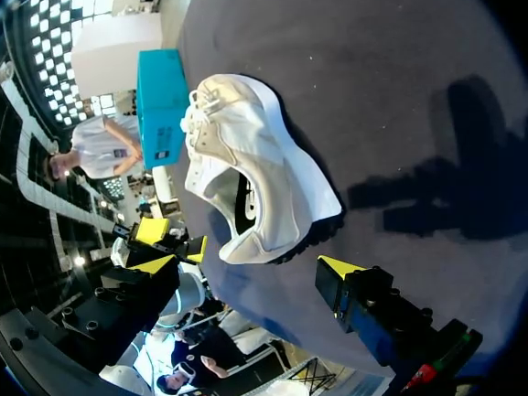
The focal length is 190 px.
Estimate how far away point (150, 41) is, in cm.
369.0
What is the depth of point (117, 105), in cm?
524.4
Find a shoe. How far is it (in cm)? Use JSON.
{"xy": [231, 143], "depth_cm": 17.5}
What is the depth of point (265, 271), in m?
0.351
